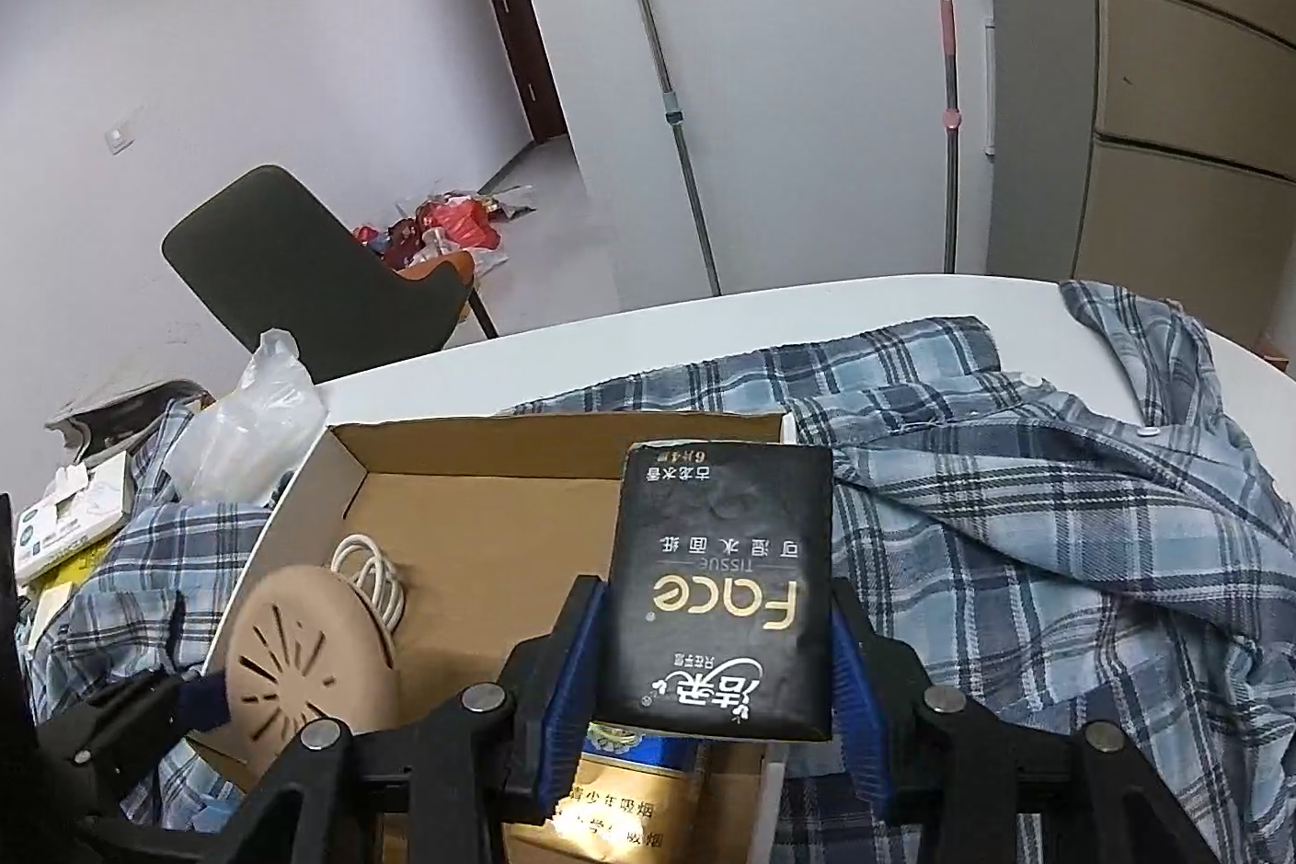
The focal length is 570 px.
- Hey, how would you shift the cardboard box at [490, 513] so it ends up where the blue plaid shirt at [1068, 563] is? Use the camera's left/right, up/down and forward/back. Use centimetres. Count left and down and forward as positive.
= (-22.5, 1.0, -7.8)
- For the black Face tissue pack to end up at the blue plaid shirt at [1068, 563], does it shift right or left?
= right
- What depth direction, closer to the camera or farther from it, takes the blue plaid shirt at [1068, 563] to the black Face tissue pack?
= closer
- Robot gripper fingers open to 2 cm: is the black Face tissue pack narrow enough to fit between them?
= No.
